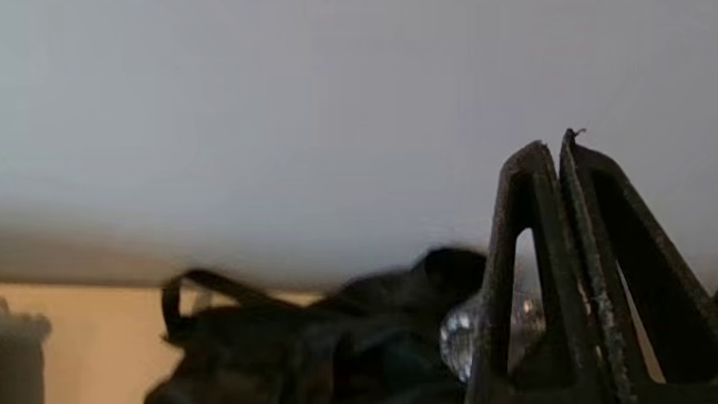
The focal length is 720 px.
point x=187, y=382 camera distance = 78 cm
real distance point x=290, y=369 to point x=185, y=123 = 29 cm
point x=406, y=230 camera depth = 80 cm
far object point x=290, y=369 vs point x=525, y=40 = point x=290, y=369
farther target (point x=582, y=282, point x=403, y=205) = point x=403, y=205
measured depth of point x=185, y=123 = 69 cm
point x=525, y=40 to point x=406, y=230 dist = 30 cm
